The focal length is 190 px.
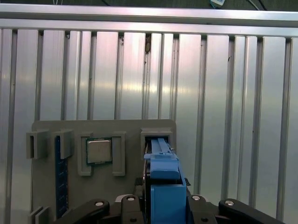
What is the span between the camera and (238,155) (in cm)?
26.5

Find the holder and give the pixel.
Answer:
(103,126)

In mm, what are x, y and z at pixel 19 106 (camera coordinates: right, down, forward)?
(-192, -12, 273)

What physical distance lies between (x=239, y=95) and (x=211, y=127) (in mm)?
62

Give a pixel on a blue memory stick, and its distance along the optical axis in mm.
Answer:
[58,177], 240 mm

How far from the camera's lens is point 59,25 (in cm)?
27.0

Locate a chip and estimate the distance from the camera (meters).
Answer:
[98, 150], 0.251 meters

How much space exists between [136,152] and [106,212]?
0.156 meters

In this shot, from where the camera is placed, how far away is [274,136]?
0.263 m

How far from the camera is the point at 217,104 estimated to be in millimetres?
266

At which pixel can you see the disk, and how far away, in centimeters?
[163,182], 11.1 centimeters

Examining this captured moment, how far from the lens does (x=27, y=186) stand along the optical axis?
0.893ft

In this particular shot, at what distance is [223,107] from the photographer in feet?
0.871

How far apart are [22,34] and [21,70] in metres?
0.054

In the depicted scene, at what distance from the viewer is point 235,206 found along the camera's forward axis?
101mm

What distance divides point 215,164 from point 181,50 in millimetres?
170

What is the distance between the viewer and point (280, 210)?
0.865 feet

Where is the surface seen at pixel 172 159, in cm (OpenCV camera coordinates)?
(1.6, 3.0, 12.1)
